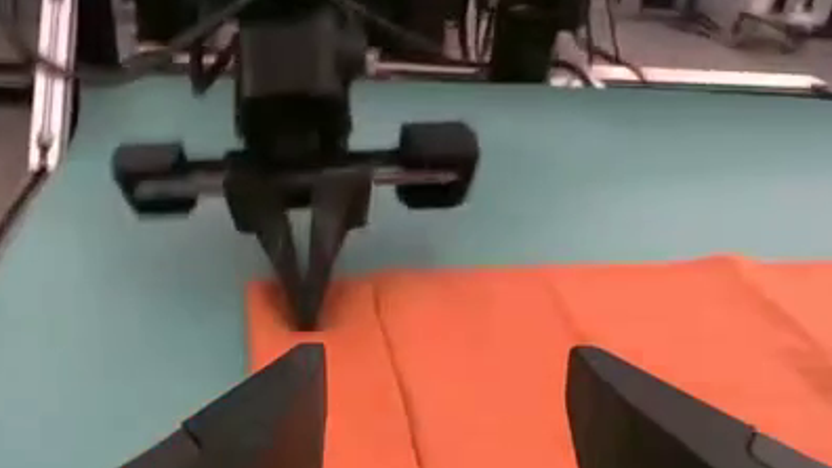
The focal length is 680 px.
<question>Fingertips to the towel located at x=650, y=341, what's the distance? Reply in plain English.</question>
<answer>28.5 centimeters, roughly.</answer>
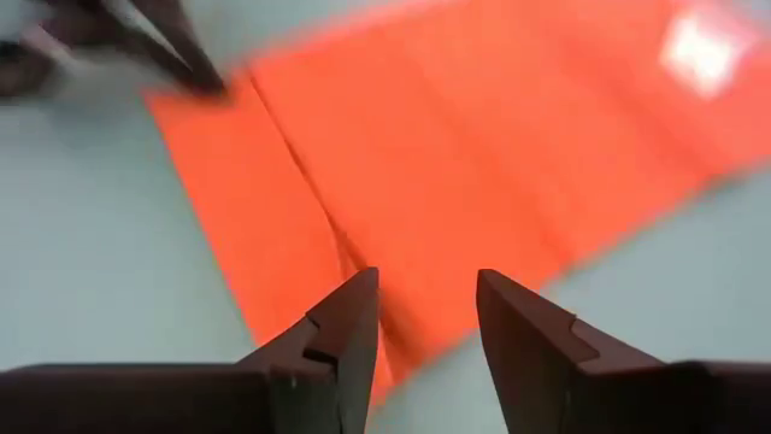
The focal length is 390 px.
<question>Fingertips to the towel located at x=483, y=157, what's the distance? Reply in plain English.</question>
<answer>15.6 centimeters, roughly.</answer>
